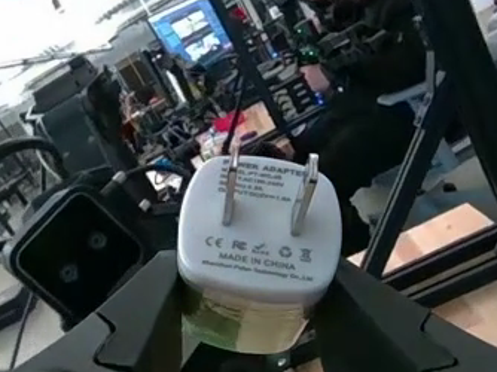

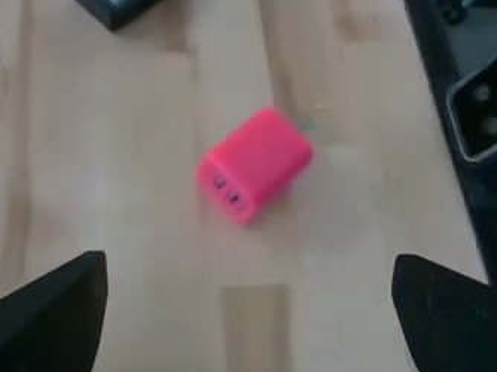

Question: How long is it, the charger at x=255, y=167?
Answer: 0.049m

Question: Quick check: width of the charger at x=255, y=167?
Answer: 0.033m

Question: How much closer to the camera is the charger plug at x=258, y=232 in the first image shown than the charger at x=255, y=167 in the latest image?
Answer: 0.114m

